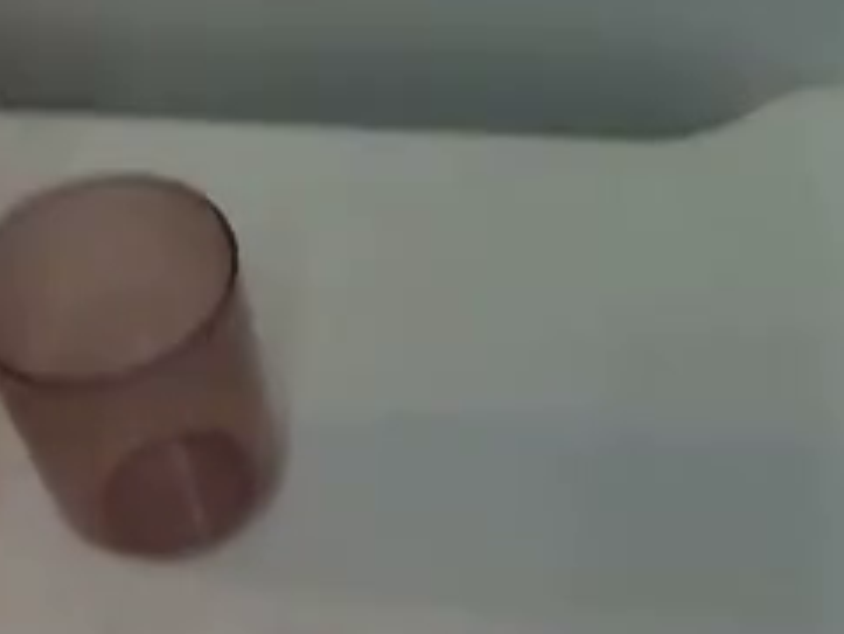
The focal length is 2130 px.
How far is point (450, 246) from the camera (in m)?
0.669
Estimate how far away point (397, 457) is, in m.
0.612
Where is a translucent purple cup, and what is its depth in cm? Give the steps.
Pixel: (106, 317)
Edges: (53, 189), (227, 537)
Size in the image = sqrt((227 - 53)^2 + (537 - 189)^2) = 389 px
True size: about 10.6 cm
Depth = focal length * true size / size in the image = 2130 * 10.6 / 389 = 58.0 cm
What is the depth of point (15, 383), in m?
0.517
